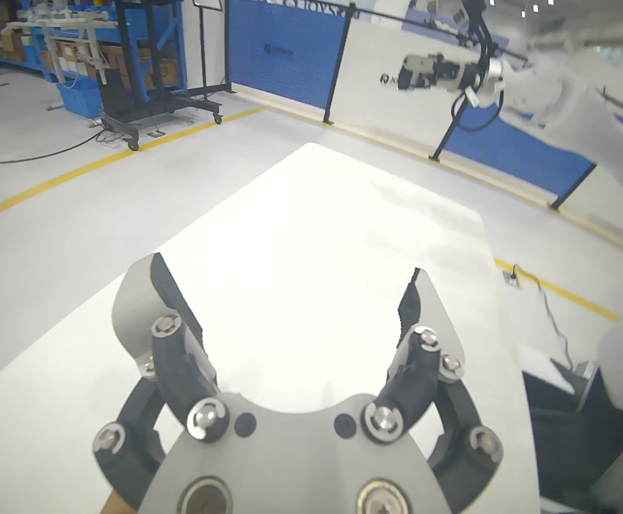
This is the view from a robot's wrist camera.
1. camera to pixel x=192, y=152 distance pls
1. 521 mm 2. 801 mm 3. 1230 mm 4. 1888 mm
4. 1888 mm
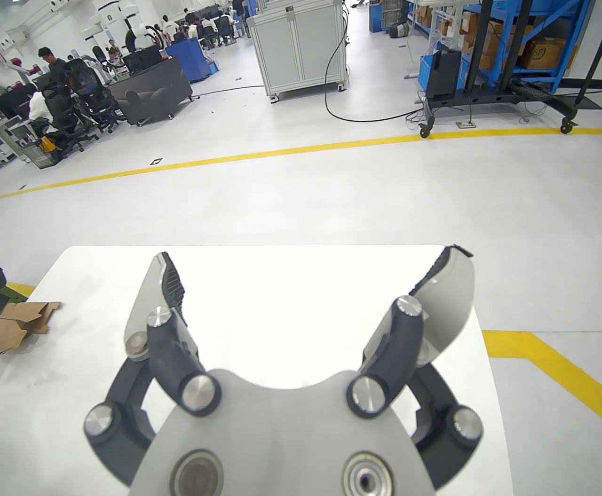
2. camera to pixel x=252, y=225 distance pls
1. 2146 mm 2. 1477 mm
2. 1477 mm
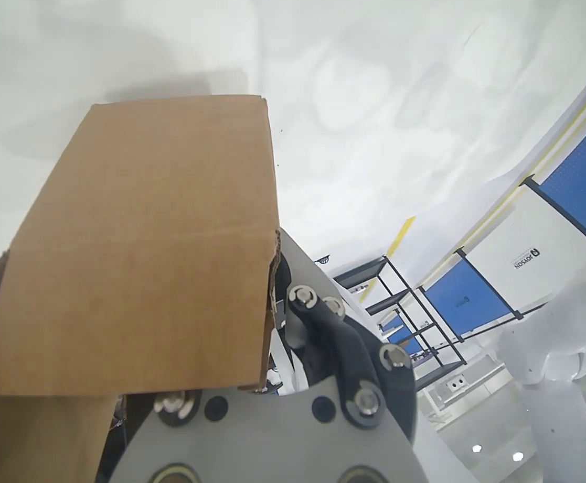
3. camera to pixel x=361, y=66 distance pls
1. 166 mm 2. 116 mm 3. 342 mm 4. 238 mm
1. 166 mm
